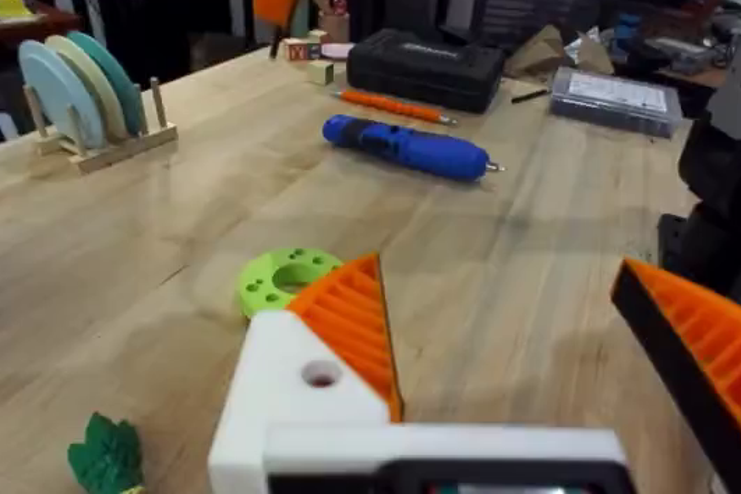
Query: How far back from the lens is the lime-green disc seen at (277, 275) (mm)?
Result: 408mm
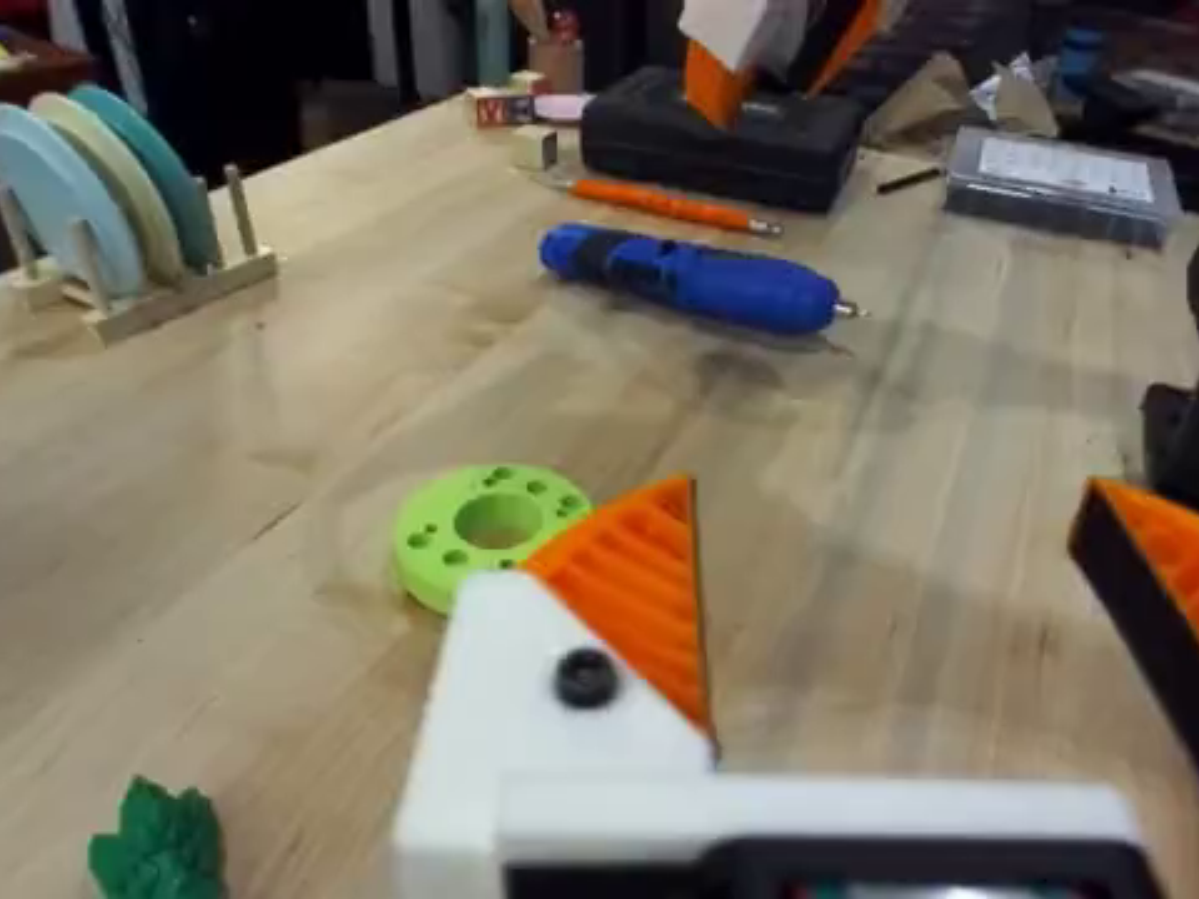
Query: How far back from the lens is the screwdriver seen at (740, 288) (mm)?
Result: 582mm
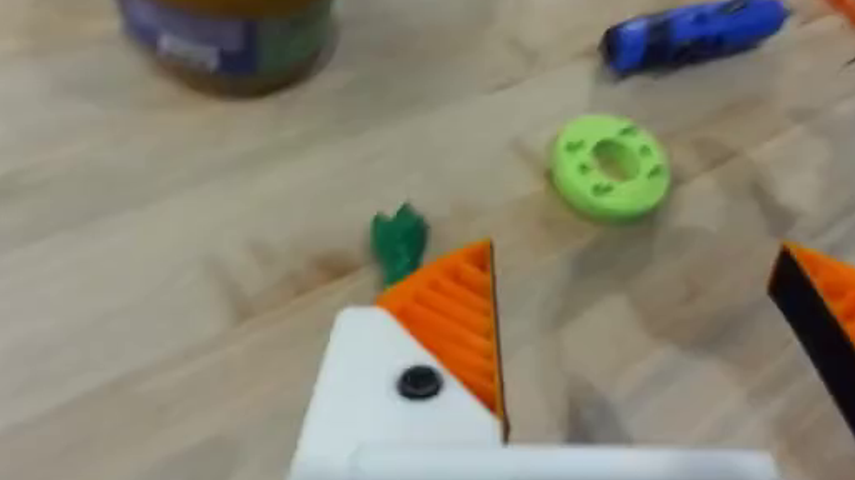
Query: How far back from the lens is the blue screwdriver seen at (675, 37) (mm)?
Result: 511mm
